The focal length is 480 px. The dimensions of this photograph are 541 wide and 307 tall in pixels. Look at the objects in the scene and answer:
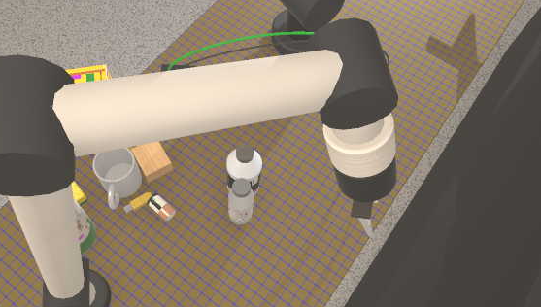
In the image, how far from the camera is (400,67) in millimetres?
1075

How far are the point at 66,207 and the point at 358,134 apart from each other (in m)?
0.277

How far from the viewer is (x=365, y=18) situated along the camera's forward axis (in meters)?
1.133

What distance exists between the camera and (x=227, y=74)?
1.191 ft

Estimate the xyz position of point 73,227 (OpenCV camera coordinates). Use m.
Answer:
(-0.200, 0.075, 0.474)

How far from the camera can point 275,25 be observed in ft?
3.480

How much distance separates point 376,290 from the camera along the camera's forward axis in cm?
105.6

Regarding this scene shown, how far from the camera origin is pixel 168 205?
87.0 centimetres

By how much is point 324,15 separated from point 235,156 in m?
0.361

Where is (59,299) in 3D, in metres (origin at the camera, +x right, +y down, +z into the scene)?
(-0.304, 0.211, 0.672)

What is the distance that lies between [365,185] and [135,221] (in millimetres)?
507

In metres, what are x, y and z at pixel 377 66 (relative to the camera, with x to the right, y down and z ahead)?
(0.088, -0.072, 0.405)

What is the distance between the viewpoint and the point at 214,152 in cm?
95.0

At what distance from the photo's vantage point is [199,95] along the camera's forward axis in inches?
13.73

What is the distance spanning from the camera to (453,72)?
107.9cm

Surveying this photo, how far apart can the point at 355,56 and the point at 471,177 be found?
55.2 centimetres
